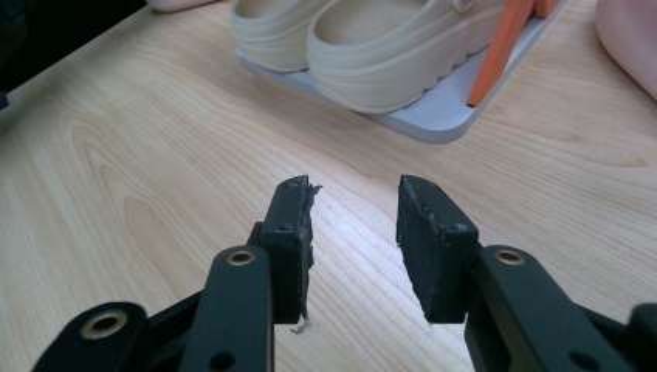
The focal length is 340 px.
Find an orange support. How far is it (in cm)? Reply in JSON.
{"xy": [516, 19], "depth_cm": 20.0}
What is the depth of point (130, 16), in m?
0.479
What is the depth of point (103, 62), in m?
0.416
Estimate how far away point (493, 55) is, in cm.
20.5
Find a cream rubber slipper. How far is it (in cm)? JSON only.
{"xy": [389, 44], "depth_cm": 20.1}
